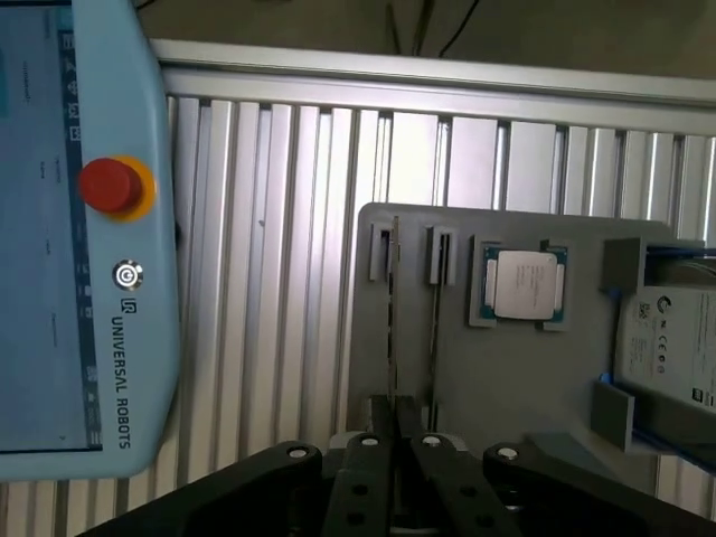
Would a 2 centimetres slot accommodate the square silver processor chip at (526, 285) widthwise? no
